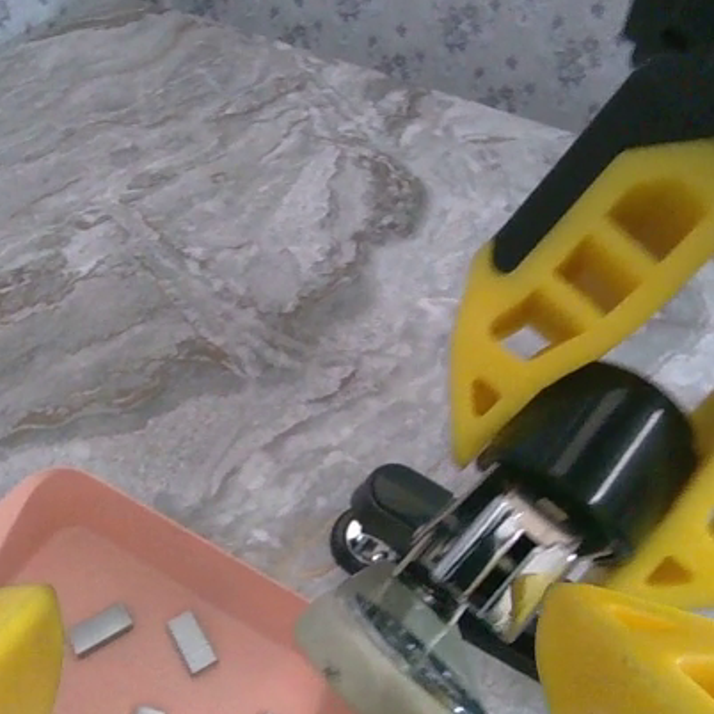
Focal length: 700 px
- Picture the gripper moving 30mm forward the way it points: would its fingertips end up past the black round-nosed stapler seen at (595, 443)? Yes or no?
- yes
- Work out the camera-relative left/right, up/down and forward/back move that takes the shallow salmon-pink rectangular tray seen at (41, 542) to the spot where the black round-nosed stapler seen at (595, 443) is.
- 161mm to the right, 72mm up, 224mm back
